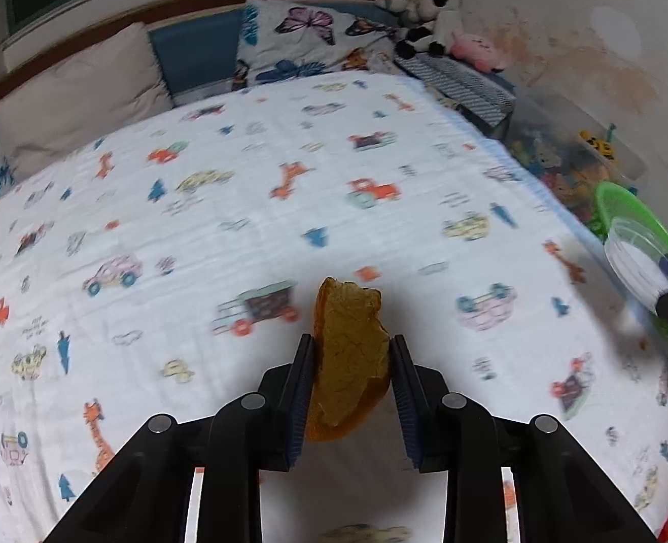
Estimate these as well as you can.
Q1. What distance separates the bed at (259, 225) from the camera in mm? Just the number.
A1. 224

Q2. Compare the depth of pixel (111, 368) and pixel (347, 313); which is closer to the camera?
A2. pixel (347, 313)

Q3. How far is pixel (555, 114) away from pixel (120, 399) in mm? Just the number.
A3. 1254

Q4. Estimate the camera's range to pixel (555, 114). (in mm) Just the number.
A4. 779

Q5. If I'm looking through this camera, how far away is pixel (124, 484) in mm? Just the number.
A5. 42

